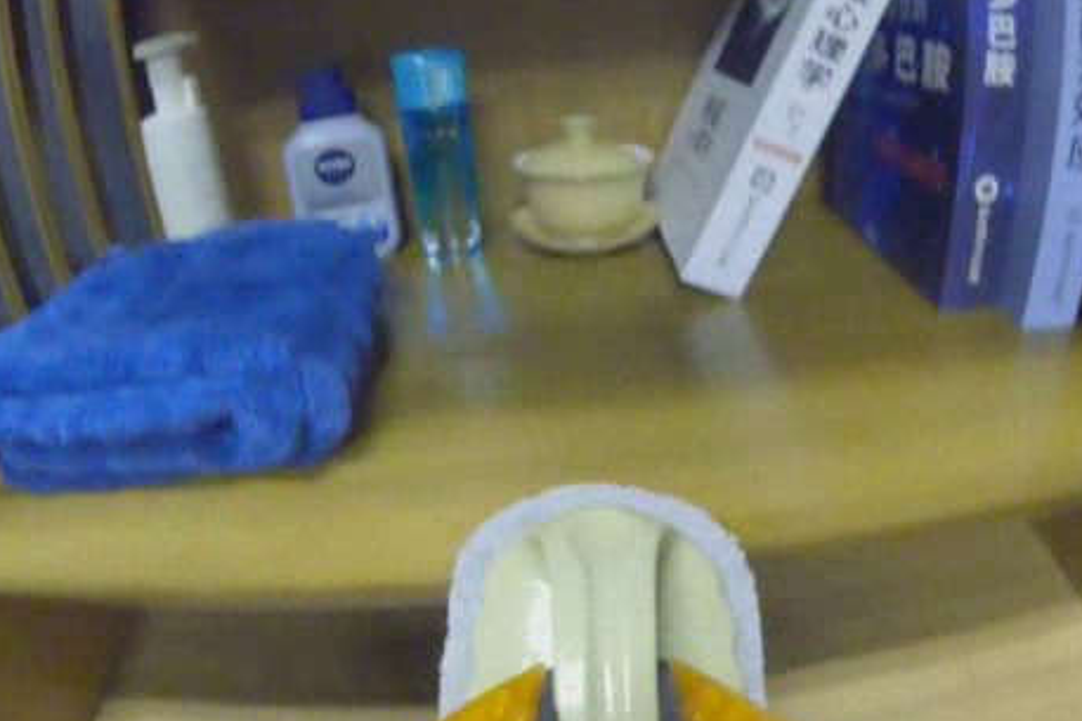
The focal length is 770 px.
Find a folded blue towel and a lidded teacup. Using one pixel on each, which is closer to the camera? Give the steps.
Folded blue towel: at (173, 358), depth ≈ 24.0 cm
Lidded teacup: at (582, 183), depth ≈ 40.4 cm
Depths: 24.0 < 40.4
Closer: folded blue towel
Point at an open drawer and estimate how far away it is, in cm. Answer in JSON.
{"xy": [976, 681], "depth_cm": 29.4}
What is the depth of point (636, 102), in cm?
48.4
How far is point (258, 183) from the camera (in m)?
0.481
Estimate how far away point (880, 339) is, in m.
0.342
